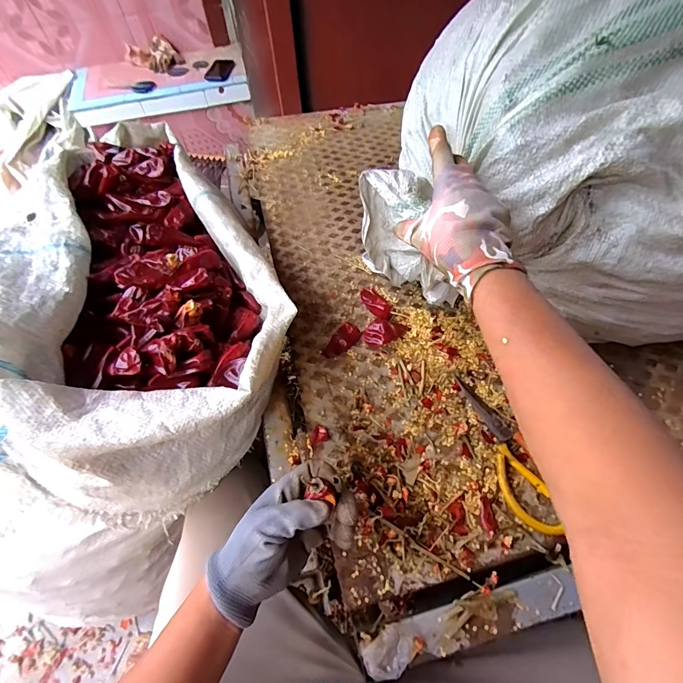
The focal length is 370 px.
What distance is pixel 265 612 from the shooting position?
363 mm

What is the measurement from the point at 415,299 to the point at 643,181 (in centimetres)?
28.5

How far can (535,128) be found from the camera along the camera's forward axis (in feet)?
1.06

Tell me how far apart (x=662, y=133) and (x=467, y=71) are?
8.31 inches

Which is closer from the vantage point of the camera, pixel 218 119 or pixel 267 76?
pixel 267 76

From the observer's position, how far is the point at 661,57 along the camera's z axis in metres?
0.29

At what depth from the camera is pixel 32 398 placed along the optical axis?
0.29 meters

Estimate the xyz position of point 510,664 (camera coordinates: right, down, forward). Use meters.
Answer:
(0.165, 0.316, 0.360)

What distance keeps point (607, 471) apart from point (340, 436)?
274 millimetres

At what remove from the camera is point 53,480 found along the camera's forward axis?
39.8 cm

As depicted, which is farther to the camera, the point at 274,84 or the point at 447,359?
the point at 274,84

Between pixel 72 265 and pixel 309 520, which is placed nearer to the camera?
pixel 309 520

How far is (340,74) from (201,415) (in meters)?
1.16

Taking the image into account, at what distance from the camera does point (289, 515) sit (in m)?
0.28

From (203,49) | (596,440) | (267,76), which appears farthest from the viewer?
(203,49)

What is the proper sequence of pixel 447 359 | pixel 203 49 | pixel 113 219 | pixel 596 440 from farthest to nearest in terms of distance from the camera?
1. pixel 203 49
2. pixel 113 219
3. pixel 447 359
4. pixel 596 440

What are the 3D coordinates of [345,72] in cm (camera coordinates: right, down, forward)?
(1.2, -79.6, 109.2)

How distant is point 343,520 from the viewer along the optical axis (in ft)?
0.97

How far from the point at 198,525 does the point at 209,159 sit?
3.570 ft

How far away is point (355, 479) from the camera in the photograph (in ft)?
1.29

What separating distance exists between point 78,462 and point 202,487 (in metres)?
0.16

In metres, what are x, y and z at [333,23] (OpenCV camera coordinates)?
(-0.021, -0.847, 0.982)

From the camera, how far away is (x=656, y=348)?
48.8 cm
